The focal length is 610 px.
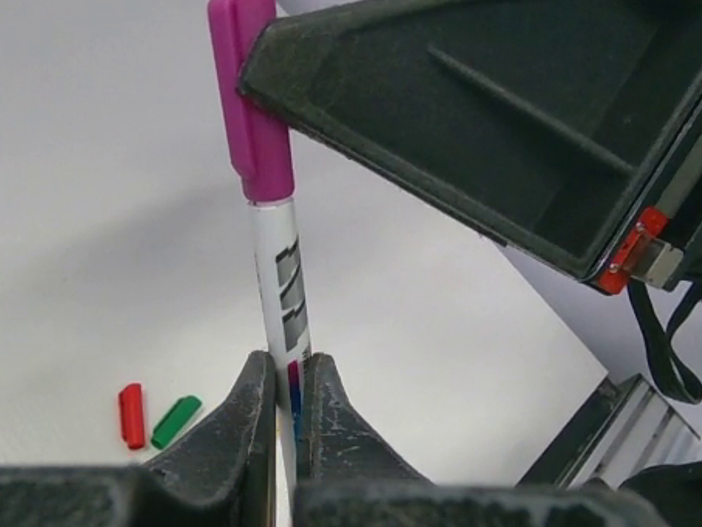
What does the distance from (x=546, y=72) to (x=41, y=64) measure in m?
0.536

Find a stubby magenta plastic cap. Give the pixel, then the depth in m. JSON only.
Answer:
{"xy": [265, 158], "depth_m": 0.120}

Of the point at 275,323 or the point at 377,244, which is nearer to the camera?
the point at 275,323

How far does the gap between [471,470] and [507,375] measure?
125mm

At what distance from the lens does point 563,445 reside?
56.8 centimetres

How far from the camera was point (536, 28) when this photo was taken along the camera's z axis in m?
0.120

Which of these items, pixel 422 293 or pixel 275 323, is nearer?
pixel 275 323

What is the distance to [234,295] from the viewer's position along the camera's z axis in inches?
18.92

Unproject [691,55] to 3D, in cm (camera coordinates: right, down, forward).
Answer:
(6.6, -4.0, 12.2)

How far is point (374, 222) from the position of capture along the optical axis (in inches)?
24.88

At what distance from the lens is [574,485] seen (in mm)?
540

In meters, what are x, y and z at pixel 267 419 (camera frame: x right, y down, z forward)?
(-0.016, 0.030, 0.113)

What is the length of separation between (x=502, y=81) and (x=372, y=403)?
1.287 ft

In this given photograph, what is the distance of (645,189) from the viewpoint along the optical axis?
0.127 m

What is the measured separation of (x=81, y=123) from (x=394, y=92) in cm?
47.3

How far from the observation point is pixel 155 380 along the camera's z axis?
40.1 centimetres

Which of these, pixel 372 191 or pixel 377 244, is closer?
pixel 377 244

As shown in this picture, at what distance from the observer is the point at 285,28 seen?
0.355 feet
